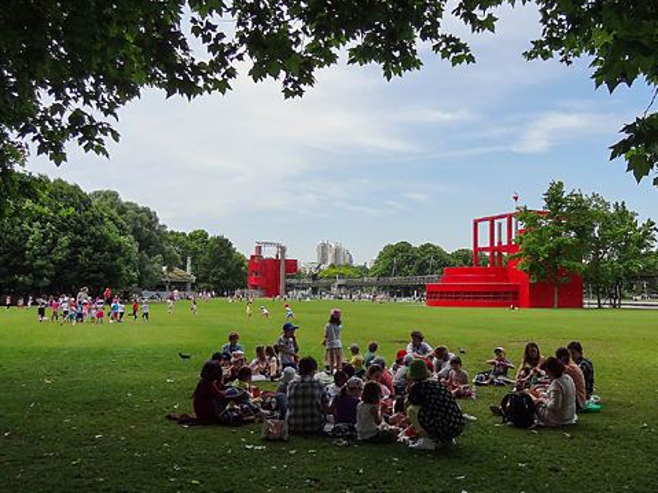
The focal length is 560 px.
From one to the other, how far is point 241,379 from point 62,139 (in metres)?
5.85

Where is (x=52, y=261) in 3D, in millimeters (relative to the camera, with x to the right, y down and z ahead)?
(-31592, 1866, 68984)

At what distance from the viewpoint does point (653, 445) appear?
8.29 m

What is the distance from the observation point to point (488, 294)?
73.8 metres

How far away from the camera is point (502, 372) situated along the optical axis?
46.7ft

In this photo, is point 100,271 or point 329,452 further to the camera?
point 100,271

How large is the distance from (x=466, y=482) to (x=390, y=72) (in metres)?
6.32

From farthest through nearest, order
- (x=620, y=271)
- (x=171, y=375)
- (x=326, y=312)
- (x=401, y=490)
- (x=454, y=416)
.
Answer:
(x=620, y=271)
(x=326, y=312)
(x=171, y=375)
(x=454, y=416)
(x=401, y=490)

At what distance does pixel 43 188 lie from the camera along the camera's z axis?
13128mm

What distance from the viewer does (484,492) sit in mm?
6461

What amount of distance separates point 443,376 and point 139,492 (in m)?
7.16

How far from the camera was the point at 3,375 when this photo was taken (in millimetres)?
15173

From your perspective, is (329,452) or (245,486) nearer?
(245,486)

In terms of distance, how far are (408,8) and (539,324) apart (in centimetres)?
3076

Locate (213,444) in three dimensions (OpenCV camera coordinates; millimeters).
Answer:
(-1748, 3050, 8807)

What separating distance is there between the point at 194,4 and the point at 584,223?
7094 centimetres

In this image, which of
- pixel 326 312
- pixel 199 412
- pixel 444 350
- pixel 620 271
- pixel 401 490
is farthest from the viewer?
pixel 620 271

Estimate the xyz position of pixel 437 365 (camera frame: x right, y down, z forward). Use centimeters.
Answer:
(251, 276, 1272)

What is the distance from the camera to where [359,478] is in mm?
7025

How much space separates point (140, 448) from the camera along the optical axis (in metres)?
8.57

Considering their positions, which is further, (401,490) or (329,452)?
(329,452)

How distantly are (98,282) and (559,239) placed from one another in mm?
56595

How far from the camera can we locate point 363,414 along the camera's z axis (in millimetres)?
8872
